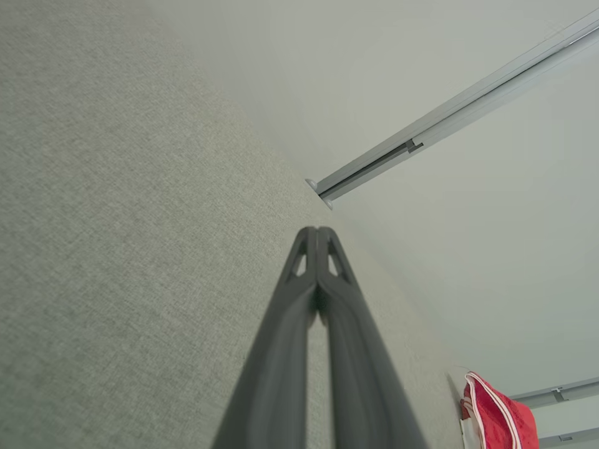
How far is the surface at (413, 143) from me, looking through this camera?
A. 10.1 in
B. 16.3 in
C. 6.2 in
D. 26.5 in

D.

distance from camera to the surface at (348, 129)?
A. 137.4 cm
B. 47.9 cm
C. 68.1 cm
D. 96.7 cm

C.

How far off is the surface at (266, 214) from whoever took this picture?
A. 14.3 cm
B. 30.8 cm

B.

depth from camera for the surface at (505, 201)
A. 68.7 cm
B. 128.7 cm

A.

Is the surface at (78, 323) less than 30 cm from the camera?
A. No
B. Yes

B.

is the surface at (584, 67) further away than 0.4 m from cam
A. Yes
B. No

A.

